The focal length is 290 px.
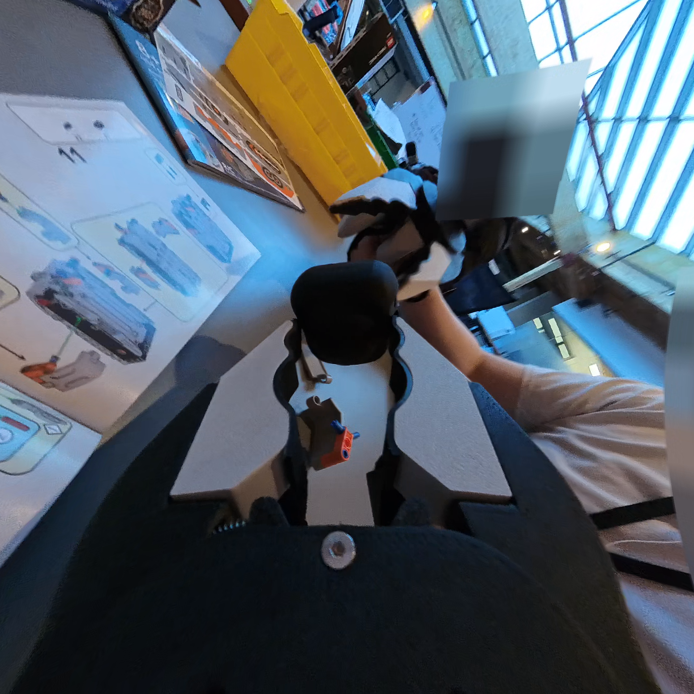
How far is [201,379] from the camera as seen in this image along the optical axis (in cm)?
15.0

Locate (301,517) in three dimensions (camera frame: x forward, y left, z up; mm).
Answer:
(160, 25, -94)

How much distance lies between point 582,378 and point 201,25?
2.344 feet

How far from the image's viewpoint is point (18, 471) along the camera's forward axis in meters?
0.08

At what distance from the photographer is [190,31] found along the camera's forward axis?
0.35 metres

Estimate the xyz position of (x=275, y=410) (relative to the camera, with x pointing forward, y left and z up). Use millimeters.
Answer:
(83, 20, -18)

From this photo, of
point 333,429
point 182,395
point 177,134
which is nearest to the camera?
point 182,395

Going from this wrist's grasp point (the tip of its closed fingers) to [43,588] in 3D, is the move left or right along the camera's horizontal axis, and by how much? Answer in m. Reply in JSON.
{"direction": "left", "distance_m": 0.084}

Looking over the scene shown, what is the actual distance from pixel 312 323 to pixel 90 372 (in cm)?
8.5

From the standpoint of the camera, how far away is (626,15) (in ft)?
14.79

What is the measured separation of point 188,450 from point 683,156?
742.9cm

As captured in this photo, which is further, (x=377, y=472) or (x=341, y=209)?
(x=377, y=472)

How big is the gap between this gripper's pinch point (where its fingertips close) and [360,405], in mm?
144

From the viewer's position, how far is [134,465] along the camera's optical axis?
0.07 metres

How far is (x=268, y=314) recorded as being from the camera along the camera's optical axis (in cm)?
22.2

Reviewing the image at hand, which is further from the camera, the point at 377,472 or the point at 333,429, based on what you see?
the point at 377,472

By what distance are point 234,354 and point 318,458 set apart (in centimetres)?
8.1

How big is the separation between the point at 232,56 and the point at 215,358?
17.96 inches

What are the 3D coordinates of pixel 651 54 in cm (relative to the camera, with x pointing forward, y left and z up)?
(447.5, -467.5, 449.7)

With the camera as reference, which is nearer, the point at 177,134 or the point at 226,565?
the point at 226,565

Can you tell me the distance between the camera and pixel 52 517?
0.09 meters

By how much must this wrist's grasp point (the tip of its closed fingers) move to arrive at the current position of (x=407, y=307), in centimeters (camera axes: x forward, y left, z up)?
(26.7, -8.8, 4.3)

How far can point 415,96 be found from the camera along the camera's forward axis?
308.5 cm

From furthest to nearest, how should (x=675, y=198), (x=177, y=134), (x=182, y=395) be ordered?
(x=675, y=198)
(x=177, y=134)
(x=182, y=395)

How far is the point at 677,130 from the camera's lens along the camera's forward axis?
175.73 inches

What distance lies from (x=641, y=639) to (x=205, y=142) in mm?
550

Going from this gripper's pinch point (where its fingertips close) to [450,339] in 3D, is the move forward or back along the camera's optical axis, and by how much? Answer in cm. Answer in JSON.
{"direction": "forward", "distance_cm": 28.2}
